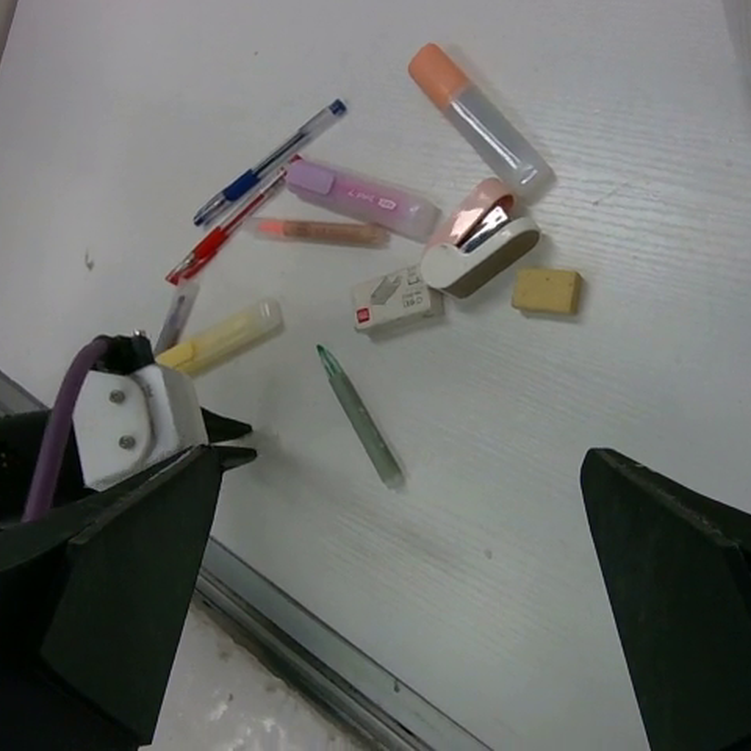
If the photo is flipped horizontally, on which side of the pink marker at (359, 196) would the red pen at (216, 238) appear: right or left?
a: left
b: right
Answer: b
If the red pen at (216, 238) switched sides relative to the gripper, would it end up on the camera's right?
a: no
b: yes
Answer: b
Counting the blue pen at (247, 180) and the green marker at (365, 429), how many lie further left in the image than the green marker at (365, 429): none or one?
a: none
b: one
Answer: b
